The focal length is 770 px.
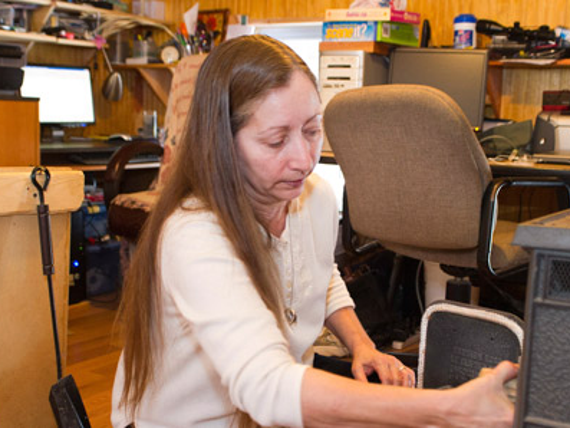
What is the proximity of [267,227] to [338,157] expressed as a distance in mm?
1299

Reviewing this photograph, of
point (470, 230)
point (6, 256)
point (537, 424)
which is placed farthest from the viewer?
point (470, 230)

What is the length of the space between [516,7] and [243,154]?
2797 mm

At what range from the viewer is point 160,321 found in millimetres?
1086

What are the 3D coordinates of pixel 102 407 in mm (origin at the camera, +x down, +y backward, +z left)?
(608, -2444, 574)

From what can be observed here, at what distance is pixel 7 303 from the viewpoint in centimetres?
135

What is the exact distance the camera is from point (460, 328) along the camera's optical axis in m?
1.26

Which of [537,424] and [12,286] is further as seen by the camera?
[12,286]

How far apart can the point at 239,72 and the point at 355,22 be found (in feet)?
8.34

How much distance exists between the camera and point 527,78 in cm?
342

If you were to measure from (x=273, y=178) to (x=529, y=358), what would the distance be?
43cm

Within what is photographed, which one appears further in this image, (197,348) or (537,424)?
(197,348)

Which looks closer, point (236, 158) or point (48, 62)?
point (236, 158)

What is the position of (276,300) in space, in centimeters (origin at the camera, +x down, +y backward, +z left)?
(12, -103, 1)

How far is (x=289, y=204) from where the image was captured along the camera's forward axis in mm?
1194

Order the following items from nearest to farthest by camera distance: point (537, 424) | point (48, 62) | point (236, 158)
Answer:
point (537, 424)
point (236, 158)
point (48, 62)

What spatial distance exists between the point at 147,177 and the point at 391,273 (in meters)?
1.43

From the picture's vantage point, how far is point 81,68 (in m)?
4.33

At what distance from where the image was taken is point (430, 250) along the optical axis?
7.65ft

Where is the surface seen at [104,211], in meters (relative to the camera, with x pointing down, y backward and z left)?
(-0.01, -3.79, 0.88)

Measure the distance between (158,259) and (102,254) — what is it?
9.37 feet

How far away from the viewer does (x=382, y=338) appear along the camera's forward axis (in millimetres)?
2981

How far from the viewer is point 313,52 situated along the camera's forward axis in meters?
4.34
